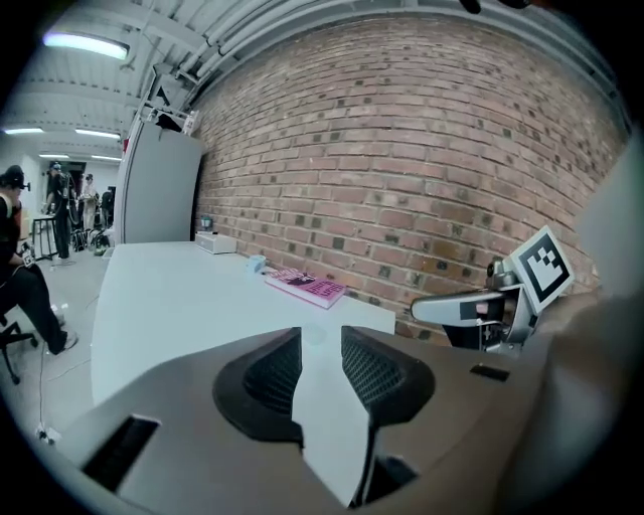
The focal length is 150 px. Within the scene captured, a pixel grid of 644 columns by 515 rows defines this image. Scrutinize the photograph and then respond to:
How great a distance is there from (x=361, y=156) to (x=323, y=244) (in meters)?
0.351

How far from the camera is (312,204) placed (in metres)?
0.567

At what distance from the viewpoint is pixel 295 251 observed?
0.619 m

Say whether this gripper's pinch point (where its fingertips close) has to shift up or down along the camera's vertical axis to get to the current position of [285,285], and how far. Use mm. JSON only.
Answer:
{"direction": "down", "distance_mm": 38}

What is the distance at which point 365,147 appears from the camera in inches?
18.02

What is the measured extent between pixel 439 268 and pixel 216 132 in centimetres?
162.5

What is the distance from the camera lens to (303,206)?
58.6 centimetres

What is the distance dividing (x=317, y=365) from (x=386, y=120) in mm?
733

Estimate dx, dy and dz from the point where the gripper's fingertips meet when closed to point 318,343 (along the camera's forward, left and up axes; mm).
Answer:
(158, 12, -117)

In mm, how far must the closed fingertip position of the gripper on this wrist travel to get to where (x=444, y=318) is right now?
124

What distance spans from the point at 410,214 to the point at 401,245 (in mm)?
101

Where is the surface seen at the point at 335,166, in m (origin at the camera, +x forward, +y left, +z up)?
(0.513, -0.056, 0.328)

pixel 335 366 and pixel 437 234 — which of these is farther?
pixel 437 234

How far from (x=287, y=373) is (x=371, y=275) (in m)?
0.450

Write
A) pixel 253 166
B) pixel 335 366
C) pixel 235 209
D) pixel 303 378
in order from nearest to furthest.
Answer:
pixel 303 378 < pixel 335 366 < pixel 253 166 < pixel 235 209

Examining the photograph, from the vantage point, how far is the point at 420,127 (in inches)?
14.45

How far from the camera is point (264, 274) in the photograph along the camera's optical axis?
0.570 meters

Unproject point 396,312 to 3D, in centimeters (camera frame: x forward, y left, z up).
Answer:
(46.4, -25.9, -19.4)

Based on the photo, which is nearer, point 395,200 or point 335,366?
point 335,366

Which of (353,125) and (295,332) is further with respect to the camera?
(353,125)

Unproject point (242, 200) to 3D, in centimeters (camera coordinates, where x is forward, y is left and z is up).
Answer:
(74.4, 42.4, 29.5)

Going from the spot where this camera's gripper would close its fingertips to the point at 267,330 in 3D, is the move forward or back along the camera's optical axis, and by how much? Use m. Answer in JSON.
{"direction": "forward", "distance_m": 0.165}

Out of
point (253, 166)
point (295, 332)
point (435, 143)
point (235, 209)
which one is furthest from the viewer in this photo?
point (235, 209)

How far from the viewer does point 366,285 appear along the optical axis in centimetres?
50.3

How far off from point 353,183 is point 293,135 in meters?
0.387

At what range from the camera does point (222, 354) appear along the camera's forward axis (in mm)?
63

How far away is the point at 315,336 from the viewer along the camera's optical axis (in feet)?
0.943
